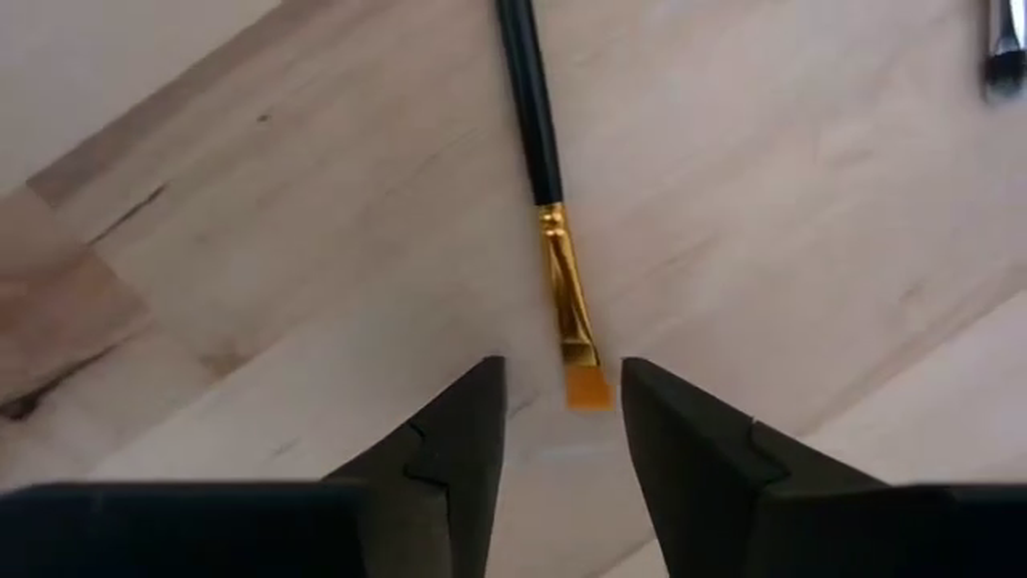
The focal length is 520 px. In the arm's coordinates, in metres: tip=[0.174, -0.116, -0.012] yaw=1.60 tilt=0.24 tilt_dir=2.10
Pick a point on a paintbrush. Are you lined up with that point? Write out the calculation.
Paintbrush: pixel (589, 392)
Spot straight below the gripper: (559, 375)
Error right in the image ≈ 0.007 m
Error up in the image ≈ -0.004 m
Image right, in the arm's axes = (cos(yaw), sin(yaw)) = (cos(1.60), sin(1.60)) = (-0.029, 1.000)
Image up, in the arm's axes = (-sin(yaw), cos(yaw)) = (-1.000, -0.029)
Move = error right × image right + error up × image up = 0.007 × (-0.029, 1.000) + (-0.004) × (-1.000, -0.029) = (0.004, 0.007) m
New position = tip + move = (0.174, -0.116) + (0.004, 0.007) = (0.178, -0.109) m
Distance to move = √(0.004² + 0.007²) = 0.008 m
Lined up (within 0.02 m)? 0.008 < 0.02, so yes
